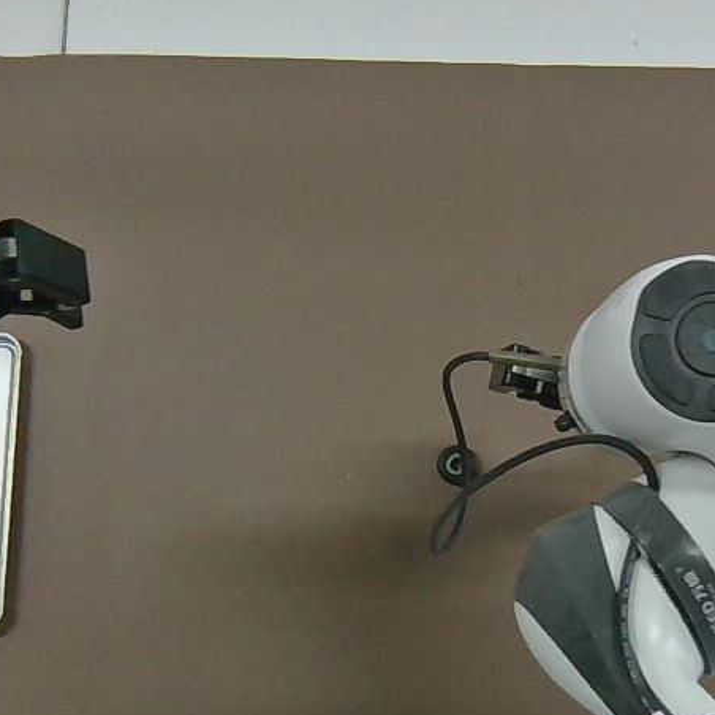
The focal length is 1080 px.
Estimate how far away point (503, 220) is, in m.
0.906
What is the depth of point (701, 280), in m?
0.462
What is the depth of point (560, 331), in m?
0.894
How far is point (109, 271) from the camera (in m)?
0.896
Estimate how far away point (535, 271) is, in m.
0.902
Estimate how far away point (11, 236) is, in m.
0.499
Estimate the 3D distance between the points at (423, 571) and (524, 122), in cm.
39.2
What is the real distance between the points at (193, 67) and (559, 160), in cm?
32.3
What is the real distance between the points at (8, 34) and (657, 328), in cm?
75.9
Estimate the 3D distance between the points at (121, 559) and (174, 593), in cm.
5.2
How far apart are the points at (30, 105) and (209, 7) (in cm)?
17.4
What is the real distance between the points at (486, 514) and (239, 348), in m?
0.246
